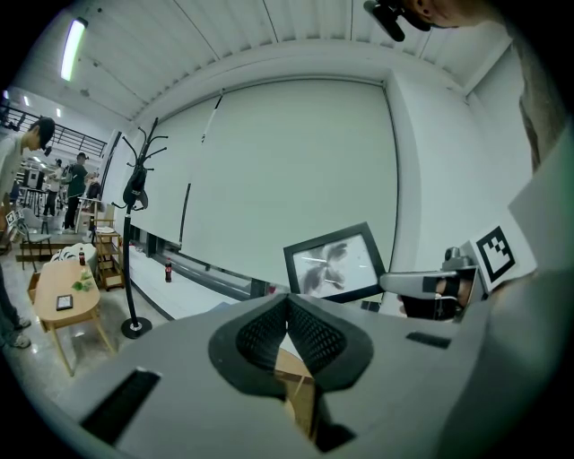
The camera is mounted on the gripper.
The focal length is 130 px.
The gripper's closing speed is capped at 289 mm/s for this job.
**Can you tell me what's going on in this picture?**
A wide fisheye view past a dark gripper shows a bright room with a large pale blind, a framed picture, a coat stand, a small wooden table and several people.

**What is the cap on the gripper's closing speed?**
The closing speed is capped at 289 mm/s.

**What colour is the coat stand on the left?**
Black

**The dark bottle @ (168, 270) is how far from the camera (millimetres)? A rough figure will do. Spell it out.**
one thousand two millimetres

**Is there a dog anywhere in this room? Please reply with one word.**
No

